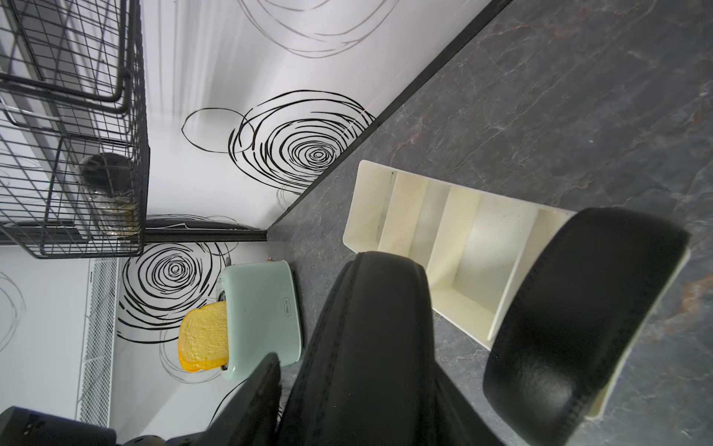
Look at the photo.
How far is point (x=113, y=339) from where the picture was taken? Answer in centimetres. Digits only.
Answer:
63.8
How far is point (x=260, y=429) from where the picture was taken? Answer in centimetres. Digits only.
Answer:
7.5
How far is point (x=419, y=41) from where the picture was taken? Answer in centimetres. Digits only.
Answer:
36.0
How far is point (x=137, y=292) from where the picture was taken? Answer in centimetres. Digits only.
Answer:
70.1
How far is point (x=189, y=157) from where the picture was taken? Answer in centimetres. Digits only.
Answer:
52.4
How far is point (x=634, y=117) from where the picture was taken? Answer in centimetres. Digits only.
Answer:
20.7
